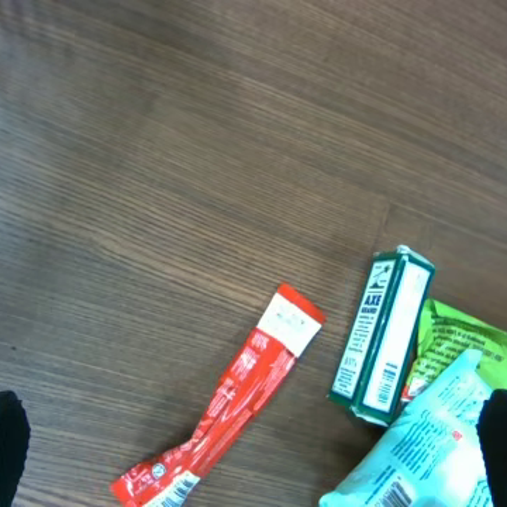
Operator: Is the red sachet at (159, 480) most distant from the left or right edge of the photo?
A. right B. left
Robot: A
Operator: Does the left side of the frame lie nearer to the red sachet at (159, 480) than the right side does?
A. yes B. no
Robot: A
